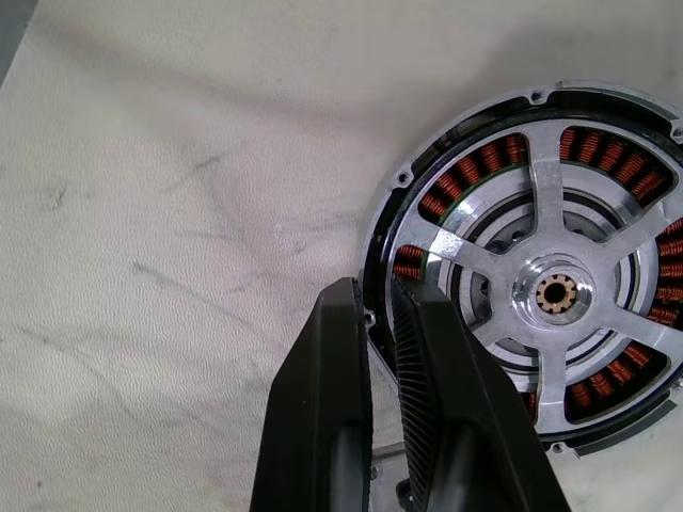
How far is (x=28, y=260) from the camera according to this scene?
0.393ft

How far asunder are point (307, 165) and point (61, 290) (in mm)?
81

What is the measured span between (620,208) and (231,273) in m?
0.113

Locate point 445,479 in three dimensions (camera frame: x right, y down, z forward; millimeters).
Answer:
(16, 33, 61)

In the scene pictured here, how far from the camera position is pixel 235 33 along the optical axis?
0.113 m

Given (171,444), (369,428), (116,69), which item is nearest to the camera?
(369,428)

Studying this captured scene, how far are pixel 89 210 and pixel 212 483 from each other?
98 millimetres

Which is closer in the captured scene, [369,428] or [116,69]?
[369,428]

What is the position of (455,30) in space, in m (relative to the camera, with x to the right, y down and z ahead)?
(0.034, -0.064, 0.119)

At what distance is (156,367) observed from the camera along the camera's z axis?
131 mm

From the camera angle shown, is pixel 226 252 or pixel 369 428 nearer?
pixel 369 428

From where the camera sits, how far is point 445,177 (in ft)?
0.372

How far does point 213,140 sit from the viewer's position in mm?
118

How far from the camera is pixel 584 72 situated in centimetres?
12.7

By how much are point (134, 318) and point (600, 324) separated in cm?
13.4

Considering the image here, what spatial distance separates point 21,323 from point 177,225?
0.182ft

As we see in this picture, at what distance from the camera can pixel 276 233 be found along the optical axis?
0.413 feet

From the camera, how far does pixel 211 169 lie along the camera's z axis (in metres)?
0.120

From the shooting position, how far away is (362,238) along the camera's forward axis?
0.425 feet

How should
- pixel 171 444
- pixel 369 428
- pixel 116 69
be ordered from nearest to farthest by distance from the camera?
pixel 369 428 → pixel 116 69 → pixel 171 444

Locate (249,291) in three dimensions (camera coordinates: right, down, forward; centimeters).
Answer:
(-2.7, 1.1, 12.9)

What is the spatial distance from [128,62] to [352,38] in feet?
0.200
